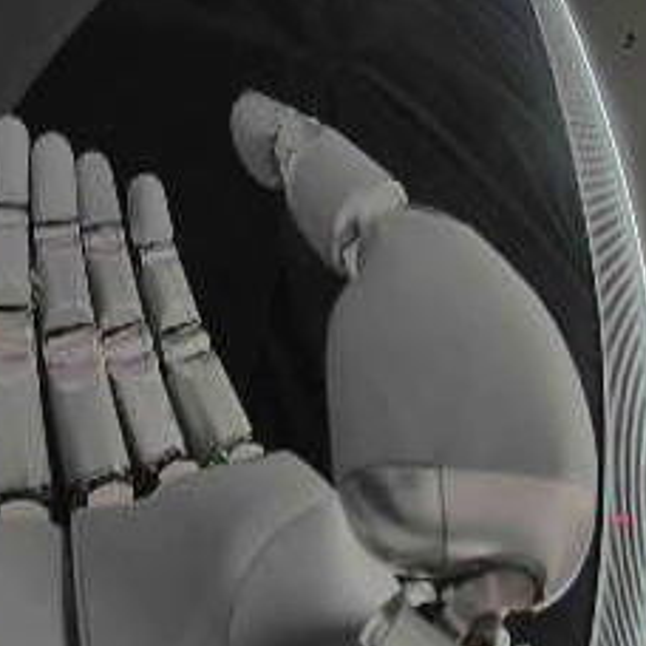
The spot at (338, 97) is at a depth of 85.8 centimetres.
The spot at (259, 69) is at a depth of 75.0 centimetres.
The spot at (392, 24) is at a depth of 104.5 centimetres.
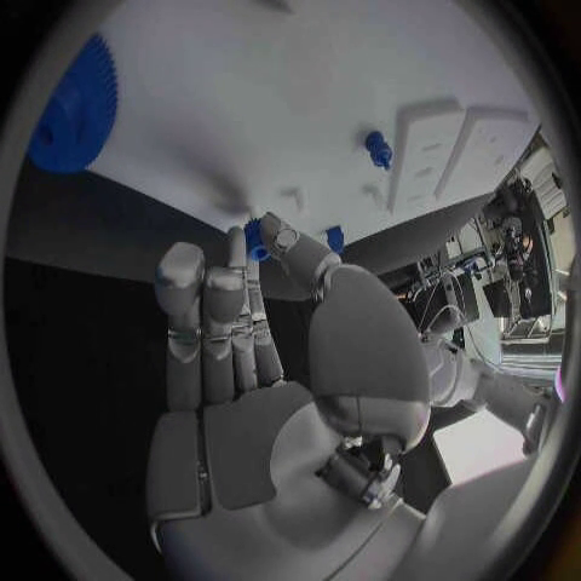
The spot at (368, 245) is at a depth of 26.5 centimetres.
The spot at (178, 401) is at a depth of 6.2 centimetres.
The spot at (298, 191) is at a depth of 12.1 centimetres.
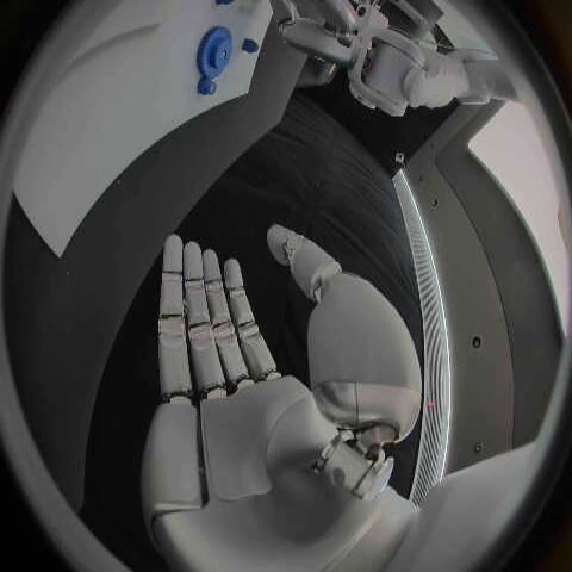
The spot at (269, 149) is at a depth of 96.8 centimetres.
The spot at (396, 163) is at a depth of 209.9 centimetres.
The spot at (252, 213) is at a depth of 75.5 centimetres.
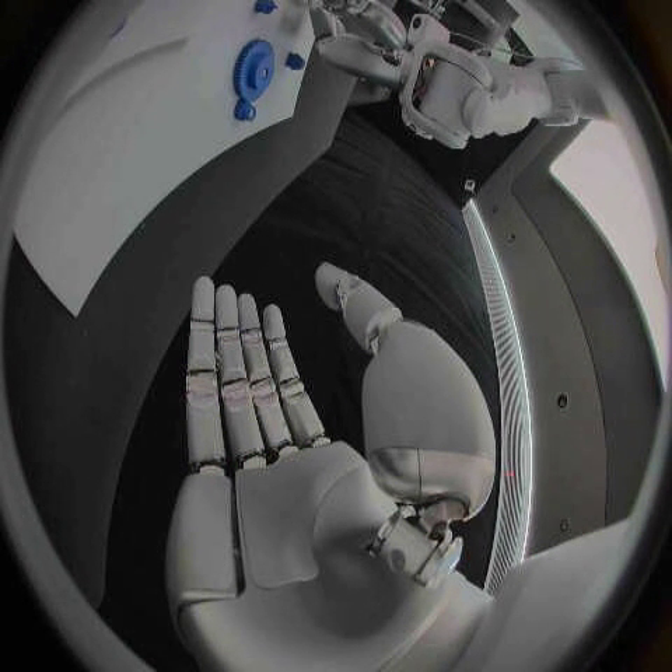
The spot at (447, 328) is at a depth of 103.7 centimetres.
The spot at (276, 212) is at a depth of 79.1 centimetres.
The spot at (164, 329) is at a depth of 21.0 centimetres.
